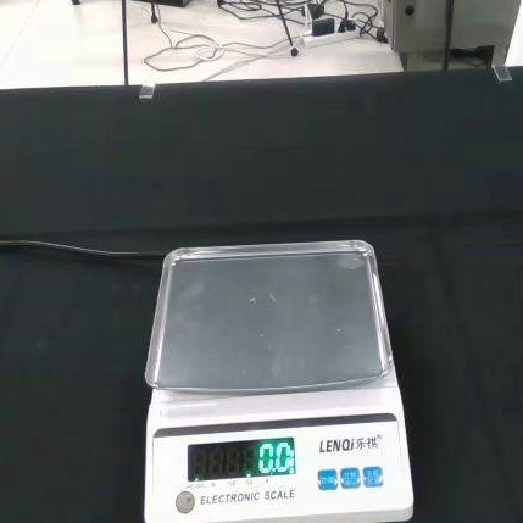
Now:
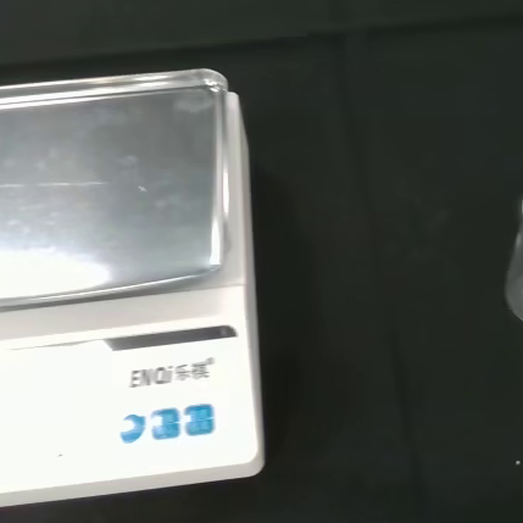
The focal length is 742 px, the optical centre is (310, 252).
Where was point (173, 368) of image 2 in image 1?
[354, 440]
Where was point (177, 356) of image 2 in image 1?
[356, 432]
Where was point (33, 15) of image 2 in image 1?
[203, 190]
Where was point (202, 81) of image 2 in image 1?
[356, 248]
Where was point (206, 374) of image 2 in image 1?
[376, 446]
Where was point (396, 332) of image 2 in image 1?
[494, 429]
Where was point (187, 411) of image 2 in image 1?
[364, 470]
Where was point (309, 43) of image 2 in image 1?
[409, 220]
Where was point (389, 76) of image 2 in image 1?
[471, 247]
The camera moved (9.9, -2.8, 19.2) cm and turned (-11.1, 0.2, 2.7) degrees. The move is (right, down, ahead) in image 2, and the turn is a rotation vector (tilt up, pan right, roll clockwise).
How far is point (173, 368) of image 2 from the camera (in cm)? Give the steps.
Match in image 1: (354, 440)
Lens distortion: small
With the camera's turn undone = (354, 440) rotated by (11.1, -0.2, -2.7) degrees = (355, 290)
Disparity in x = 355 - 173 = 182 px
Pixels from centre = 355 - 310 = 45 px
Depth = (focal length · move right - pixels from centre · move ahead) / disparity = (742 · 9.9 - 45 · 19.2) / 182 = (7345.8 - 864) / 182 = 6481.8 / 182 = 35.6 cm
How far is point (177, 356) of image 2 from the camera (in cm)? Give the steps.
Match in image 1: (356, 432)
Lens distortion: small
With the camera's turn undone = (356, 432) rotated by (11.1, -0.2, -2.7) degrees = (357, 283)
Disparity in x = 357 - 177 = 180 px
Pixels from centre = 357 - 310 = 47 px
Depth = (focal length · move right - pixels from centre · move ahead) / disparity = (742 · 9.9 - 47 · 19.2) / 180 = (7345.8 - 902.4) / 180 = 6443.4 / 180 = 35.8 cm
